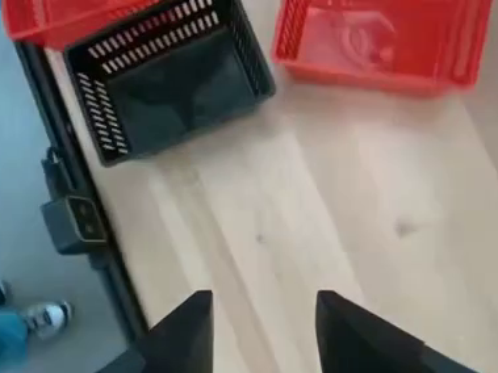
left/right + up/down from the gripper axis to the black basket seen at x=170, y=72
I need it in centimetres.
left 6.9 cm, up 6.1 cm
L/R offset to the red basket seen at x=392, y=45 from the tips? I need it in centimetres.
right 12.9 cm
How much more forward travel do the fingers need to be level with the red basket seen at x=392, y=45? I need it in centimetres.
approximately 30.9 cm
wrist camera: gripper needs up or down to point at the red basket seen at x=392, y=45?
up
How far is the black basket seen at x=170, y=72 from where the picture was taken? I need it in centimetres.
approximately 40.1 cm
